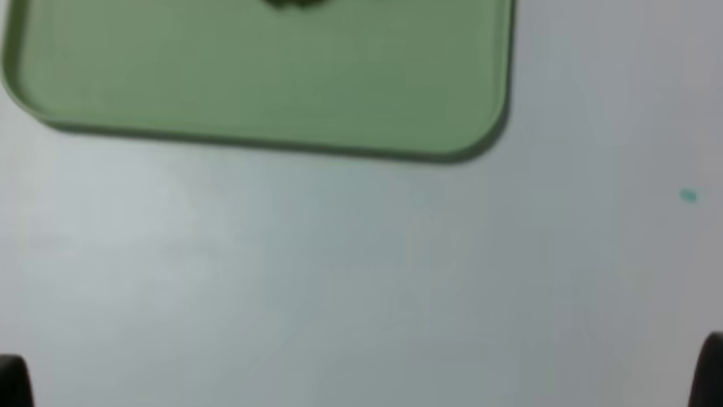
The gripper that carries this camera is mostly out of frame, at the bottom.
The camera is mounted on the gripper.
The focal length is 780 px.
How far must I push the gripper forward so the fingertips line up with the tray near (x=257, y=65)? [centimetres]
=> 29.9 centimetres
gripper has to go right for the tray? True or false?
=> False
